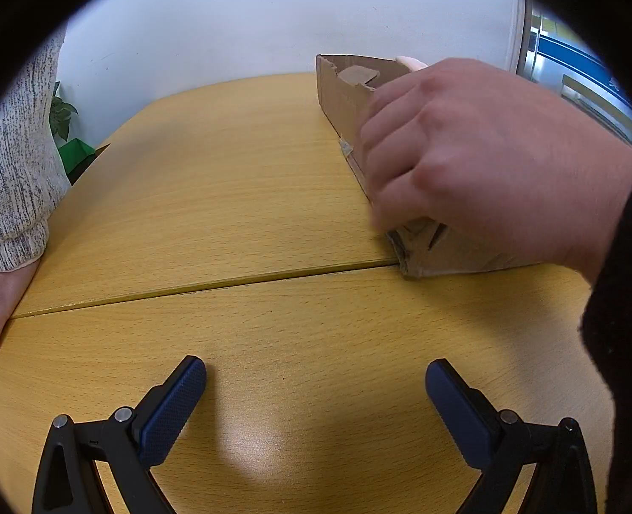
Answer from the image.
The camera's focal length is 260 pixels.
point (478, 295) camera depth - 15.9 cm
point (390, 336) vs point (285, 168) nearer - point (390, 336)
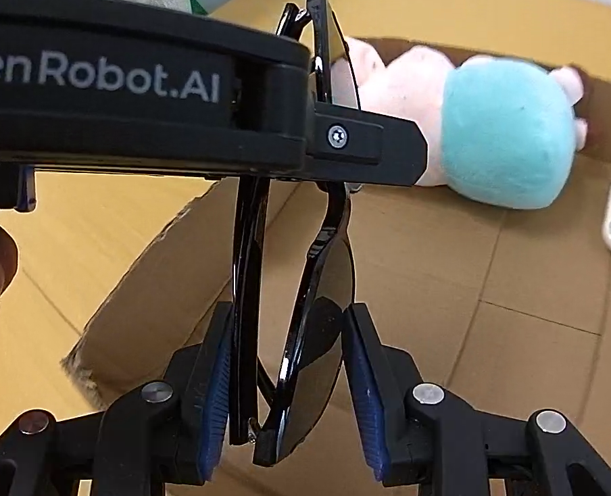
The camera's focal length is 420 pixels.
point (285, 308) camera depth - 27.1 cm
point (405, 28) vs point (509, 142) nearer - point (509, 142)
